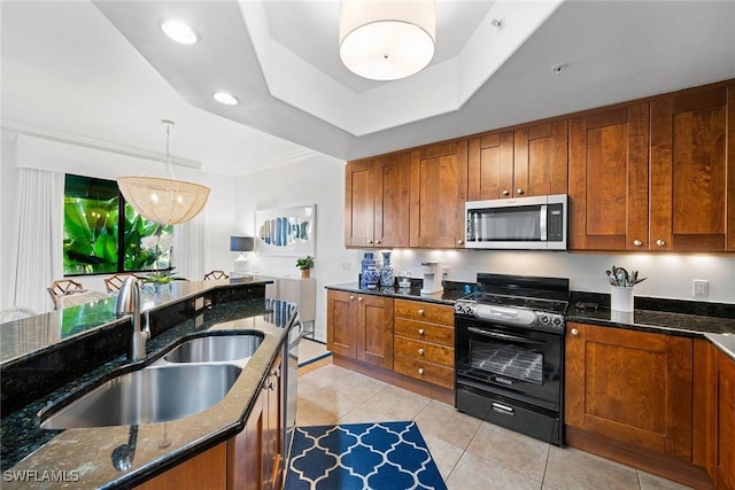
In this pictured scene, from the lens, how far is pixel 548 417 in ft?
7.18

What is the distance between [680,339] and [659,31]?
165 centimetres

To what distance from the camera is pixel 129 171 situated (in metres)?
4.67

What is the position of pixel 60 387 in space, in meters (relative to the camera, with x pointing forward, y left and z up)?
(1.02, 1.01, -0.47)

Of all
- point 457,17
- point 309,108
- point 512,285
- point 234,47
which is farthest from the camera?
point 512,285

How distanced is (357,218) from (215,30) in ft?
7.89

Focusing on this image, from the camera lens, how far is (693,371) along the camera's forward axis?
1.77 meters

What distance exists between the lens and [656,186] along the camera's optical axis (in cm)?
207

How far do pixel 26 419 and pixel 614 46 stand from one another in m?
2.71

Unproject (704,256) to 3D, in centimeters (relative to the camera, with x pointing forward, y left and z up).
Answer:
(215, -234, -8)

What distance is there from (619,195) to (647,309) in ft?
2.92

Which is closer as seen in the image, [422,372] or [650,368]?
[650,368]

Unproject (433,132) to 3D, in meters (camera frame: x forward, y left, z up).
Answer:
(2.81, -0.60, 1.02)

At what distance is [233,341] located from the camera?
5.70 feet

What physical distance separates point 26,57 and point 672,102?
4.70 meters

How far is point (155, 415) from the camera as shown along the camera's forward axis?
4.15ft

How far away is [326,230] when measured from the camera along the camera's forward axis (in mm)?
4465

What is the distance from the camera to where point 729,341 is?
1.58 metres

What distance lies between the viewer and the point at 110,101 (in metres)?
3.14

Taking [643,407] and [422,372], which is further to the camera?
[422,372]

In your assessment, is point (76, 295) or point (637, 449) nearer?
point (637, 449)

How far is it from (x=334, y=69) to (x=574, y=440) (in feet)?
10.7

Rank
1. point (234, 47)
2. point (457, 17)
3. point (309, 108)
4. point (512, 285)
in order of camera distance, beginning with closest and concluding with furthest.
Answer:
point (234, 47)
point (457, 17)
point (309, 108)
point (512, 285)
